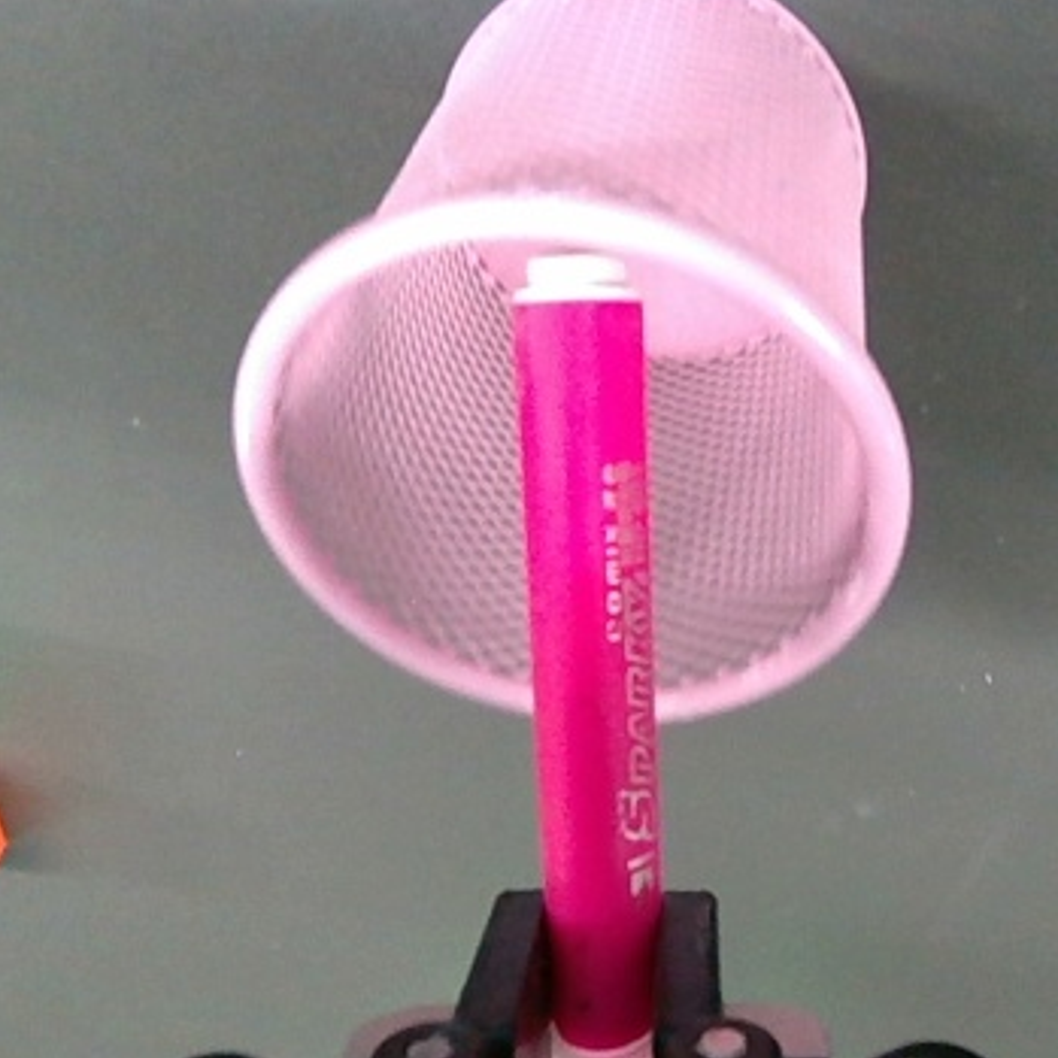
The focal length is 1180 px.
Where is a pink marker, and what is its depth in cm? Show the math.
Location: (583, 319)
Edge pixels: (536, 769), (654, 765)
Size in pixels = sqrt((654 - 536)^2 + (769 - 765)^2) = 118 px
True size ≈ 1.4 cm
Depth = focal length * true size / size in pixels = 1180 * 1.4 / 118 = 14.0 cm
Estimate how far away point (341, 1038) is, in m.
0.529
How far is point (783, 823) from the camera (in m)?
0.376
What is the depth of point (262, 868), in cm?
42.8
